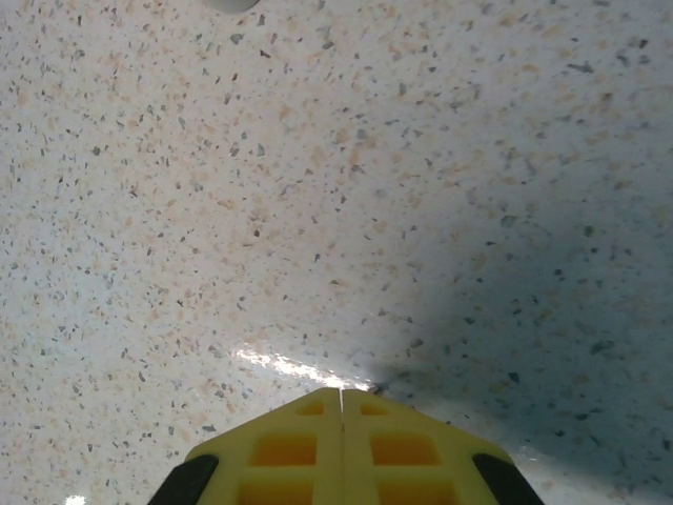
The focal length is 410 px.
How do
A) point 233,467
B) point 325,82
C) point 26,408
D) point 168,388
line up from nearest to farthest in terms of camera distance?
point 233,467, point 325,82, point 168,388, point 26,408

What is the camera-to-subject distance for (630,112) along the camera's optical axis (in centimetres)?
9.1

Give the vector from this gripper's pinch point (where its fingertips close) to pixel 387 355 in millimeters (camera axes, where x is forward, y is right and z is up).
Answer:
(24, 13, 7)

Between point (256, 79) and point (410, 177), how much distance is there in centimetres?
5.8

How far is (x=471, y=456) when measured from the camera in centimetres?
6.3

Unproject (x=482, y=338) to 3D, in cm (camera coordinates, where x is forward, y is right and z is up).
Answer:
(10.7, 3.8, -2.1)

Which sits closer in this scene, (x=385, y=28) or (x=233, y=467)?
(x=233, y=467)

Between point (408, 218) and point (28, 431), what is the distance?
0.641 feet

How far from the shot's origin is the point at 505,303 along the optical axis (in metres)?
0.10

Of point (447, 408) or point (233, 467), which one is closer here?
point (233, 467)

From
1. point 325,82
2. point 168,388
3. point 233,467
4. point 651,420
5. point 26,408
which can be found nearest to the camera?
point 233,467

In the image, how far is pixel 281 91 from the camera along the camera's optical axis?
12.3cm

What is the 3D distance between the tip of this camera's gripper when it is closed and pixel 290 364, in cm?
4.0

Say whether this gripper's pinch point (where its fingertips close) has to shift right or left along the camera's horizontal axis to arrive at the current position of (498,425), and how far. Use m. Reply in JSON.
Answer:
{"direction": "right", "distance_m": 0.041}

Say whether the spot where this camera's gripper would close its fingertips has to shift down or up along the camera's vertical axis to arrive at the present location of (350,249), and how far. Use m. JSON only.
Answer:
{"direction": "up", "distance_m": 0.037}

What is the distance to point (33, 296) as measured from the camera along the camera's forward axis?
0.17 m

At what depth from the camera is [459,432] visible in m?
0.07

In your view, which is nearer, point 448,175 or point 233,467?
point 233,467

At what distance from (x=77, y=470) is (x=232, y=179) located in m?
0.14

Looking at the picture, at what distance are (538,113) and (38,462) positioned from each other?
23.8 cm

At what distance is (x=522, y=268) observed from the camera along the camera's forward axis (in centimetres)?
10.2

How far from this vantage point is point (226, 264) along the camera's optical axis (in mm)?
136

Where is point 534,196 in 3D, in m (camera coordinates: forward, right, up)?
(0.100, 0.048, 0.015)

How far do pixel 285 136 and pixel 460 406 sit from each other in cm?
9.2

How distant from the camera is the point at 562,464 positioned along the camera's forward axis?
0.10 meters

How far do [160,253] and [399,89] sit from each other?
0.320ft

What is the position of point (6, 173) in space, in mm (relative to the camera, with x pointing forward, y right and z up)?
(175, -142, 36)
